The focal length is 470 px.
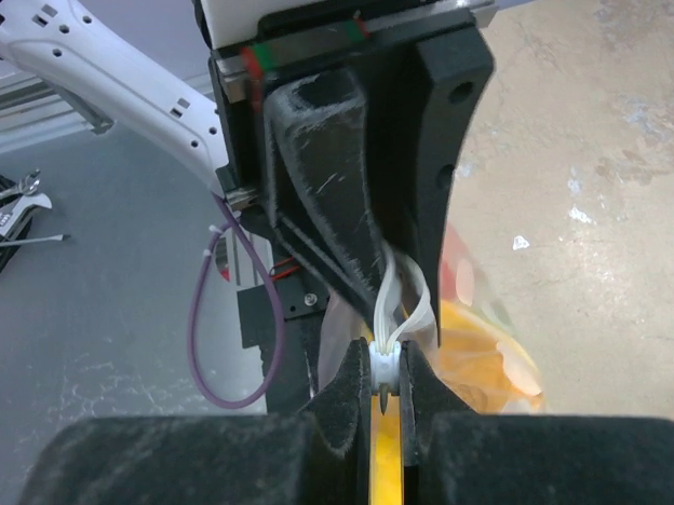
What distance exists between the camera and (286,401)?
467 mm

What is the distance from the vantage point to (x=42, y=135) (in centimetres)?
72.2

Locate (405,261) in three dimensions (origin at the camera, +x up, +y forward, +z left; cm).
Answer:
(-0.3, 16.4, -2.4)

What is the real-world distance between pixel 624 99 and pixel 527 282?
0.259 m

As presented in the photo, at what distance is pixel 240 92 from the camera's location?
0.391ft

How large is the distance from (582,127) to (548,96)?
60mm

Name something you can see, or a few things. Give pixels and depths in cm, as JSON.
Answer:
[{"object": "white slider", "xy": [385, 360], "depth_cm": 11.4}]

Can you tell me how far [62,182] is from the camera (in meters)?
0.671

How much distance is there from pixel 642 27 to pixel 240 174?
2.005ft

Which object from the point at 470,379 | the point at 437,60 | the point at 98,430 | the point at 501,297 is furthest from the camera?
the point at 501,297

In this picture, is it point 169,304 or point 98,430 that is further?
point 169,304

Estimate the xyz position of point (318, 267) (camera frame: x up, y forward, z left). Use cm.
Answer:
(-0.6, 19.5, 0.7)

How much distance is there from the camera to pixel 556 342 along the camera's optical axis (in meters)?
0.428

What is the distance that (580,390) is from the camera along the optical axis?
405 mm

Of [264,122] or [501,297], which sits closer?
[264,122]

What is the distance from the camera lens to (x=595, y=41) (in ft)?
1.824

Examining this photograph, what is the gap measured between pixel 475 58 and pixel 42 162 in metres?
0.733

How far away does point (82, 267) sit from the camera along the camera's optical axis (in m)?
0.604
